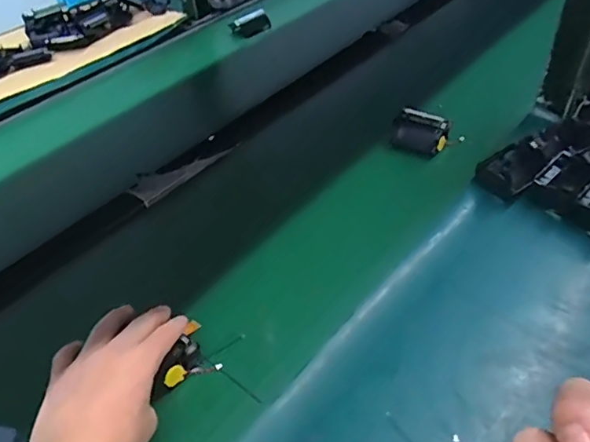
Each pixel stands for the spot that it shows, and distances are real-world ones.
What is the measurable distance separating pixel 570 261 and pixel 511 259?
61 millimetres

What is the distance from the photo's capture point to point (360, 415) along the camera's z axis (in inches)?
16.32

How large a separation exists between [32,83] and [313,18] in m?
1.097

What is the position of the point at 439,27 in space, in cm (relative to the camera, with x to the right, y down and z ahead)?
(26.7, -35.8, 98.5)

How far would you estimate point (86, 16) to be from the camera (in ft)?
3.328

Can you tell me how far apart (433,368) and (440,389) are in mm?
21

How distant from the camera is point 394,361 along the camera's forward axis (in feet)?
1.504

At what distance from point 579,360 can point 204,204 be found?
0.497 m

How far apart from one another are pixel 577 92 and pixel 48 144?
0.721 meters

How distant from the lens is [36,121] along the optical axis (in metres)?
0.753

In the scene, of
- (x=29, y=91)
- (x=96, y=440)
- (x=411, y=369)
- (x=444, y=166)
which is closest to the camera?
(x=96, y=440)

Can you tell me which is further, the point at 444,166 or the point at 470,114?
the point at 470,114

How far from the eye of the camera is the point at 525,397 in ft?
1.433

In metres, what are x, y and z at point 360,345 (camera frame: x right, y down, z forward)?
(0.058, 0.112, 0.469)

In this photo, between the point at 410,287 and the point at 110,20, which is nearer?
the point at 410,287

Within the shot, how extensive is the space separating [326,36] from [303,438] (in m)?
1.615

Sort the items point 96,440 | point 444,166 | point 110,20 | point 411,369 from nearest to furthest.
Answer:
1. point 96,440
2. point 411,369
3. point 444,166
4. point 110,20

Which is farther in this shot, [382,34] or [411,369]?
[382,34]

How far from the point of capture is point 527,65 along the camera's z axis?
0.846 meters

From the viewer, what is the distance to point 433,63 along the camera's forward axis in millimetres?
1018

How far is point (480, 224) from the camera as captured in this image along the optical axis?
570 mm

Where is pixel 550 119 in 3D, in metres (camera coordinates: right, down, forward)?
(0.330, -0.131, 0.691)

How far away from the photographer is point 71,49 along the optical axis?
99.3 cm
